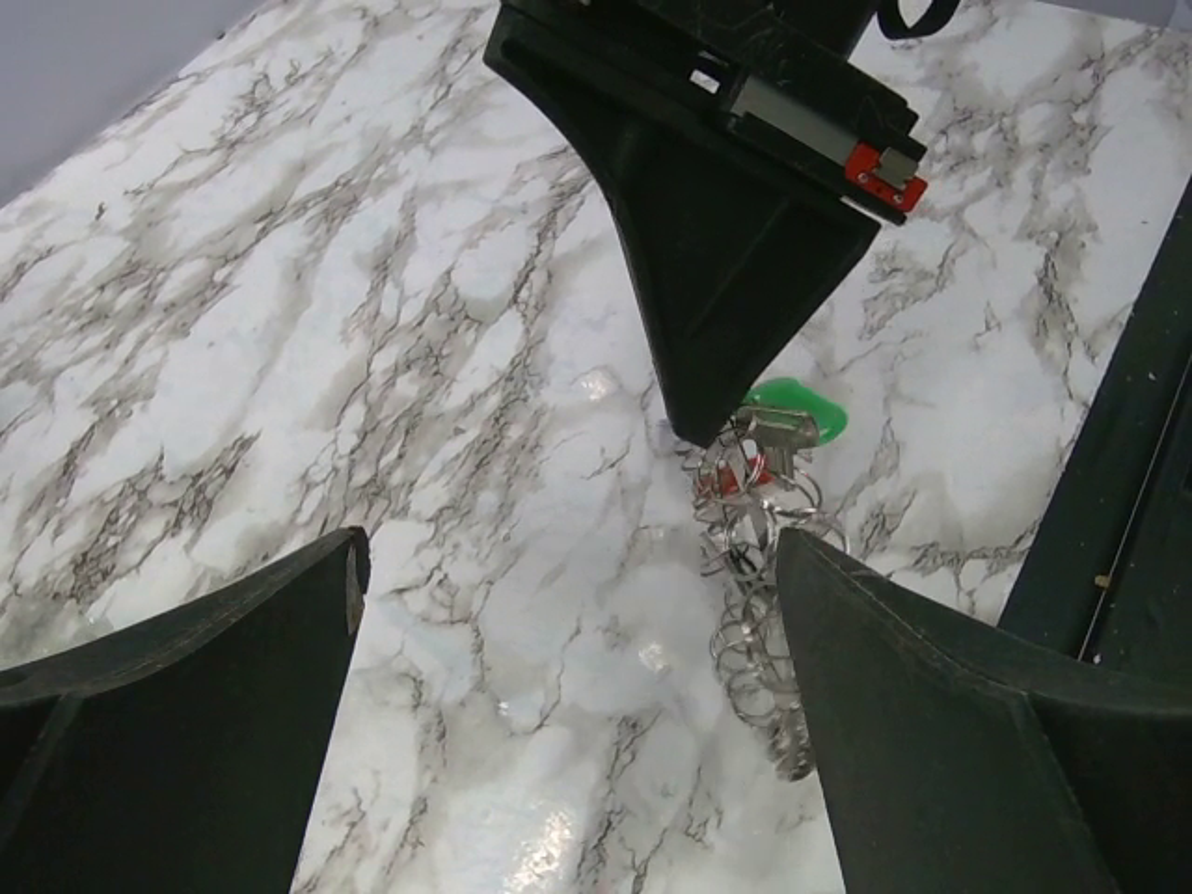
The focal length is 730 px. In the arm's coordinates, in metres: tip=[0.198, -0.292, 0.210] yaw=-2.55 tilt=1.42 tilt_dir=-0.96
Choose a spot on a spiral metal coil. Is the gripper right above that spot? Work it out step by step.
Spiral metal coil: at (751, 652)
Where the gripper would land: (638, 729)
Error right in the picture ~ 0.051 m
Error up in the picture ~ 0.031 m
Picture right, in the arm's axes = (cos(yaw), sin(yaw)) = (cos(-2.55), sin(-2.55)) = (-0.830, -0.558)
Picture up, in the arm's axes = (-sin(yaw), cos(yaw)) = (0.558, -0.830)
Move = error right * picture right + error up * picture up = 0.051 * (-0.830, -0.558) + 0.031 * (0.558, -0.830) = (-0.025, -0.054) m
New position = tip + move = (0.198, -0.292) + (-0.025, -0.054) = (0.173, -0.346) m
Distance to move = sqrt((-0.025)**2 + (-0.054)**2) = 0.060 m
Lined up (within 0.02 m)? 0.060 >= 0.02, so no
